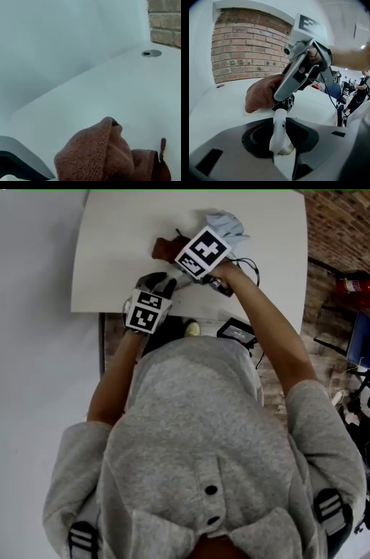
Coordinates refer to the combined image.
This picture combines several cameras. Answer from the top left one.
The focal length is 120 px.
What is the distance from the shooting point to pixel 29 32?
1.157 ft

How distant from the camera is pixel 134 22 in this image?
44.4 centimetres

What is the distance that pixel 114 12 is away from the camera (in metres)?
0.408

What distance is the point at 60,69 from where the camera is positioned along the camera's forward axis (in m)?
0.427

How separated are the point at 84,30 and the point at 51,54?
13.3 centimetres

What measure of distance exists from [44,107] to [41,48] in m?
0.188

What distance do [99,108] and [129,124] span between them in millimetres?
78

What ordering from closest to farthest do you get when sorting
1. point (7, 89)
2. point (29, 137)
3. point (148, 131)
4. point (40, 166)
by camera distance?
point (40, 166) < point (148, 131) < point (29, 137) < point (7, 89)

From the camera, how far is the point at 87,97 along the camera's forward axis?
1.018 feet

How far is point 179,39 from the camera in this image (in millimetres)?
372

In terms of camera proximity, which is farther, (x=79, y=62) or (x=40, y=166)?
(x=79, y=62)

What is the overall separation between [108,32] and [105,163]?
441 mm

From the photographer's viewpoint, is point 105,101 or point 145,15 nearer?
point 105,101

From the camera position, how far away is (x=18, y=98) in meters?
0.412

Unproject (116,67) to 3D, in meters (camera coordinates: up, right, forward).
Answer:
(0.073, 0.082, 0.392)

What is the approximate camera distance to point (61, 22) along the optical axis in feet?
1.215

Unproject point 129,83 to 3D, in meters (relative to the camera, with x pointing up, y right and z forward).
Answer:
(0.019, 0.097, 0.304)
